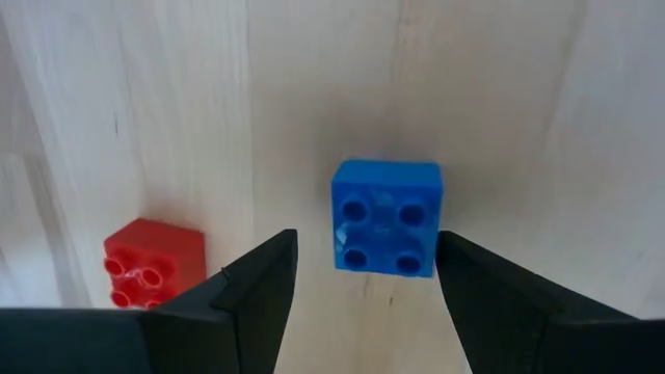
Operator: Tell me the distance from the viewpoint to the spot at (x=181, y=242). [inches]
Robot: ~5.3in
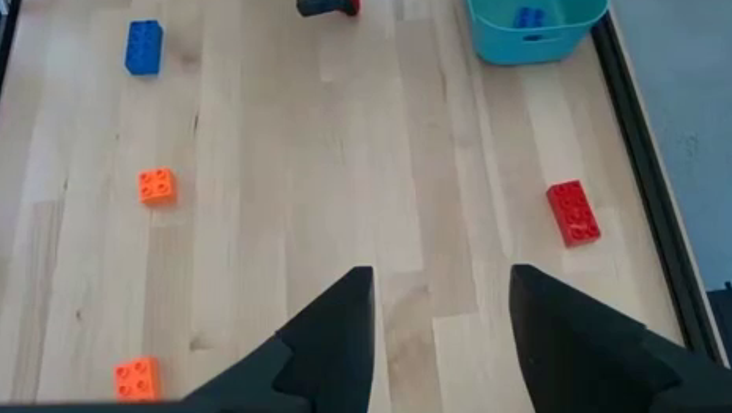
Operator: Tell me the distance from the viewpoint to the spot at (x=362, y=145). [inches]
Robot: ~22.6in
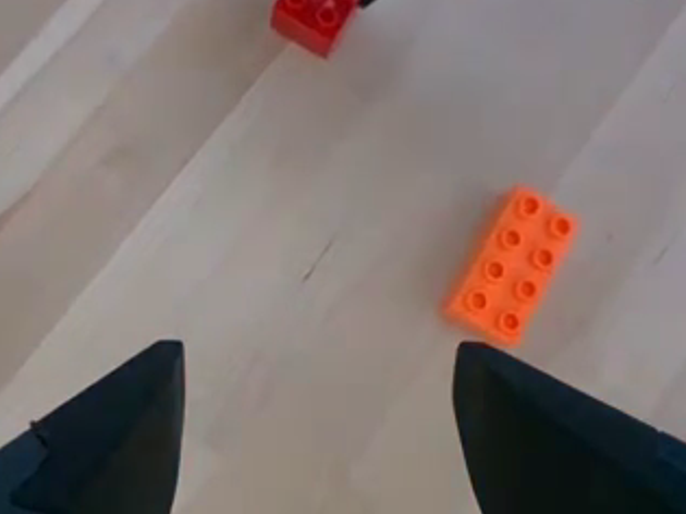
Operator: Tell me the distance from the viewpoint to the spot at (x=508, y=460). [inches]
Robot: ~3.6in
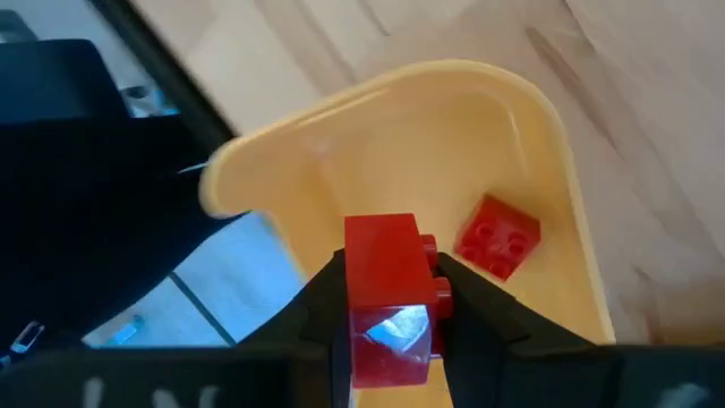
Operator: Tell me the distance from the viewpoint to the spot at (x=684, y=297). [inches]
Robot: ~7.1in
